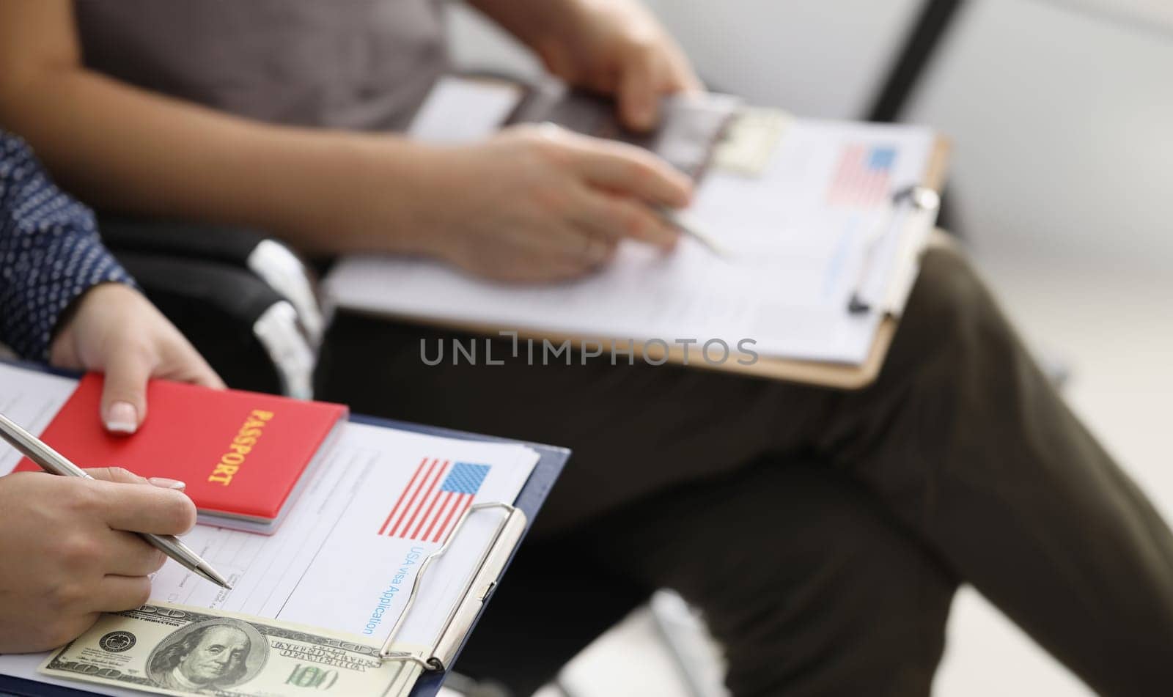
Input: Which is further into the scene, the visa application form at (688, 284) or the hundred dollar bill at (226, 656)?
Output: visa application form
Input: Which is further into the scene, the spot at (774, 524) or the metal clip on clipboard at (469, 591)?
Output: spot at (774, 524)
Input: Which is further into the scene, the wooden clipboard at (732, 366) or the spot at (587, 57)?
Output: spot at (587, 57)
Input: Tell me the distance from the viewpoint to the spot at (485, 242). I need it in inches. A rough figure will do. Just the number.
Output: 34
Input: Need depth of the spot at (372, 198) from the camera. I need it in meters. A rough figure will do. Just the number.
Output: 0.87
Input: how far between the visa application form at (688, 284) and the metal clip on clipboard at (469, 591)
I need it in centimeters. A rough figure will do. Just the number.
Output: 29
